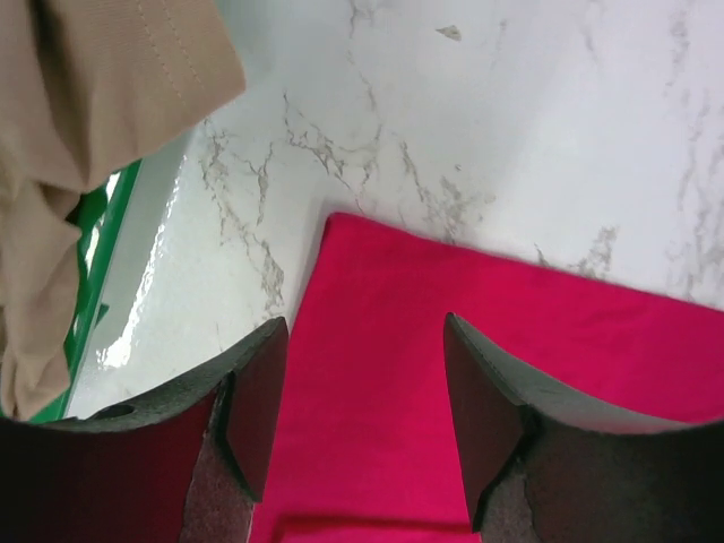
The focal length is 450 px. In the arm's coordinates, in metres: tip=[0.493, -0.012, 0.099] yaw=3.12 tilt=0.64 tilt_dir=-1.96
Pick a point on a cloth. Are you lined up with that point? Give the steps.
Cloth: at (106, 78)
Where the gripper would land if lowered vertically: (324, 267)
Gap right in the picture ≈ -0.067 m
Gap up in the picture ≈ 0.076 m
Picture right, in the arm's axes = (cos(yaw), sin(yaw)) = (cos(3.12), sin(3.12)) = (-1.000, 0.022)
Picture up, in the arm's axes = (-sin(yaw), cos(yaw)) = (-0.022, -1.000)
Move = gap right × picture right + gap up × picture up = -0.067 × (-1.000, 0.022) + 0.076 × (-0.022, -1.000) = (0.065, -0.077) m
Goal = tip + move = (0.493, -0.012) + (0.065, -0.077) = (0.558, -0.089) m
Distance to move = √(0.065² + (-0.077)²) = 0.101 m
Lined up (within 0.02 m)? 0.101 ≥ 0.02, so no
